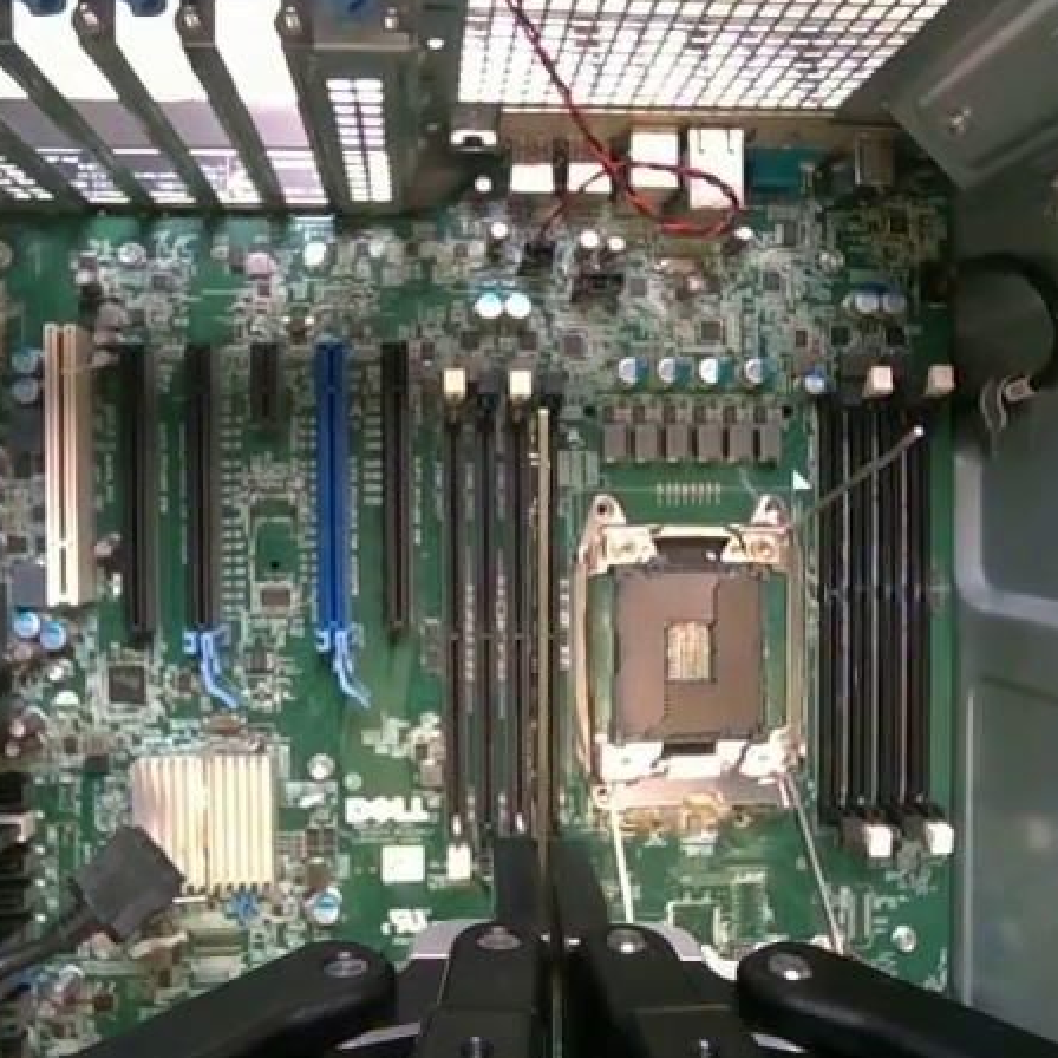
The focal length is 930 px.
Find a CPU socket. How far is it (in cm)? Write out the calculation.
Location: (688, 707)
Edge pixels: (687, 525), (687, 825)
Apparent size = 825 − 525 = 300 px
Physical size ≈ 10.0 cm
Depth = focal length × physical size ÷ apparent size = 930 × 10.0 ÷ 300 = 31.0 cm
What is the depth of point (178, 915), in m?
0.299
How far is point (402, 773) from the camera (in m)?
0.304
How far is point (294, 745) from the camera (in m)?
0.302
